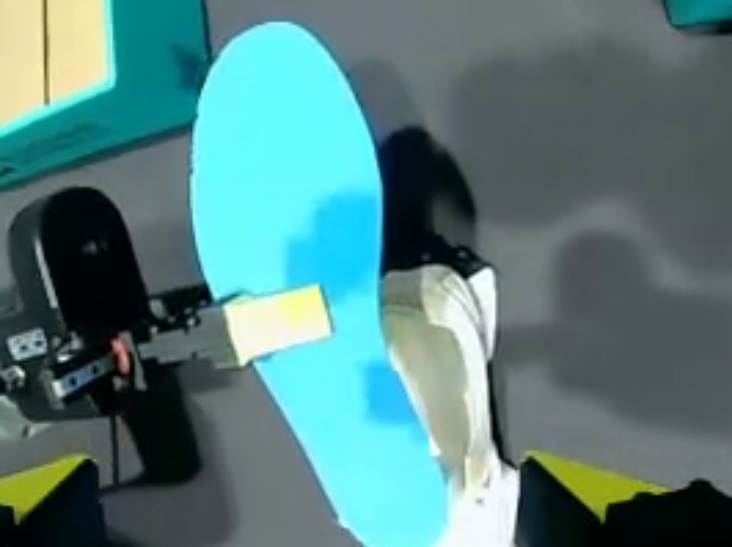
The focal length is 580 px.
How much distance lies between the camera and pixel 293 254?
0.244m

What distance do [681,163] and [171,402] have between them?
1.651ft

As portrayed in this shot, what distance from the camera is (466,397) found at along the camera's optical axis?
1.290 feet

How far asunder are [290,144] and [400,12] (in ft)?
0.875

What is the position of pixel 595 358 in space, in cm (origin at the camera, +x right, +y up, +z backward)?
(17.7, -6.6, -42.2)

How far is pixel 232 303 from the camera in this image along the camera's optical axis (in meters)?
0.233

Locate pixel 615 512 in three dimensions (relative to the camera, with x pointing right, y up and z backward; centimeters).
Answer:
(4.1, -3.8, -8.3)

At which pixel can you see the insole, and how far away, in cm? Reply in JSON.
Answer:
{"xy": [290, 257], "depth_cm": 24.4}

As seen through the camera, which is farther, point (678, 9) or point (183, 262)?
point (183, 262)

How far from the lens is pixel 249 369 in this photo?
51.6cm

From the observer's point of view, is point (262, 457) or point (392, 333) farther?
point (262, 457)

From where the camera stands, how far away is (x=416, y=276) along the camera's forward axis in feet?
1.220

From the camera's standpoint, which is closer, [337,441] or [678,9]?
[337,441]

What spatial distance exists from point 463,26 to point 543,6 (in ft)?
0.220

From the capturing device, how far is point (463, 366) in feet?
1.246

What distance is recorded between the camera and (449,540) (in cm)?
38.1

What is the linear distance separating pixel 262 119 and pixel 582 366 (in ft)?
1.022

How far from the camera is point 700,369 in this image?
39.5 cm

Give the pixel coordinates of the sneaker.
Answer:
[460,419]
